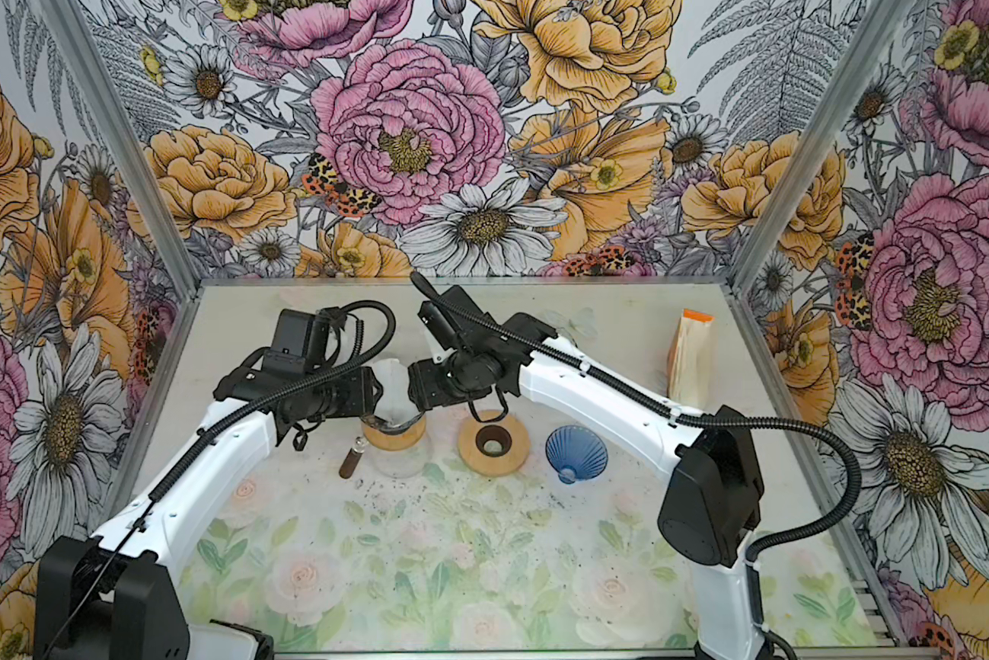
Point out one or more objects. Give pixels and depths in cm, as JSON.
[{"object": "blue glass dripper cone", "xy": [572, 462], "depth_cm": 95.0}, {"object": "clear glass carafe brown handle", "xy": [392, 456], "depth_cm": 96.6}, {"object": "coffee filter pack orange top", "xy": [687, 366], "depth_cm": 100.3}]
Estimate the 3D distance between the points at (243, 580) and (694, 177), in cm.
104.0
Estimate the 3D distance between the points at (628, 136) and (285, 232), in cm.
68.6
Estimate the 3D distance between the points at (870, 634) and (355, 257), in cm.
106.6
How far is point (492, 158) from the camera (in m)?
1.052
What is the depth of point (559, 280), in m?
1.296
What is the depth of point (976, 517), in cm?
73.5
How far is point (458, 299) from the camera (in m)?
0.682
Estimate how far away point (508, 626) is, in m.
0.811
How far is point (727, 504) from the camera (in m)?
0.513
